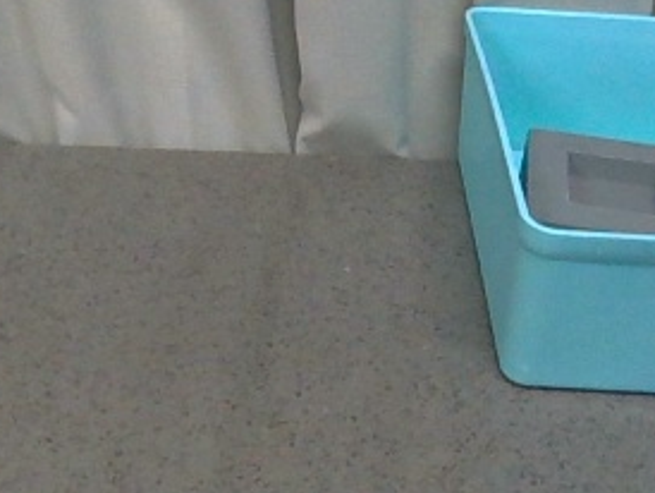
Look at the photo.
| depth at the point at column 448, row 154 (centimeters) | 65.7 |
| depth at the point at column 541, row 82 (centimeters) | 62.8 |
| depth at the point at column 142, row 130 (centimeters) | 63.7 |
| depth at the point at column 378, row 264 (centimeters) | 55.3 |
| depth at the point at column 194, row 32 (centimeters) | 59.7 |
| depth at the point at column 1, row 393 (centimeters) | 45.2 |
